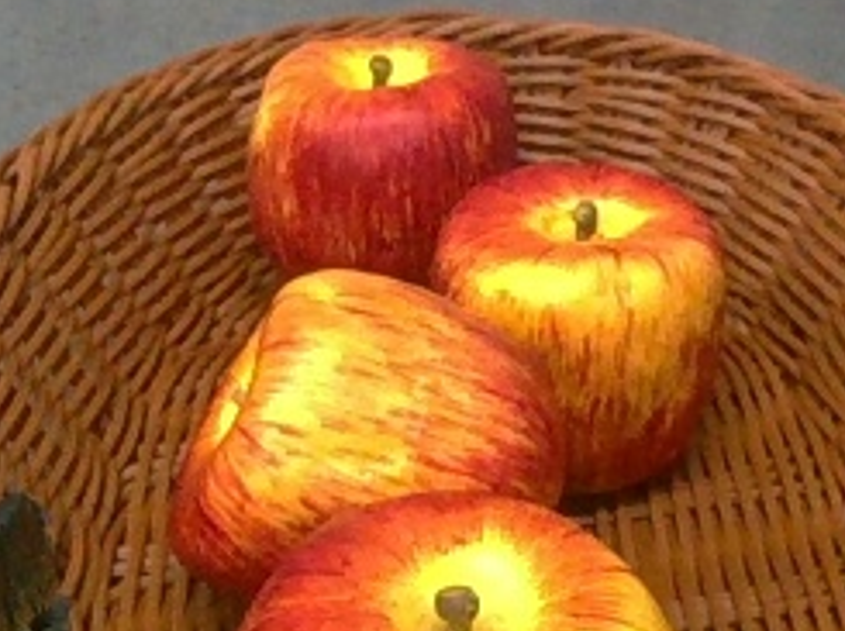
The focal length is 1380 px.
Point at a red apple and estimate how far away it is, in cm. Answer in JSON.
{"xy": [370, 129], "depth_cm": 32.6}
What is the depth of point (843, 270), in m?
0.34
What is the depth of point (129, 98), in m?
0.36
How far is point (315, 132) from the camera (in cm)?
32.9
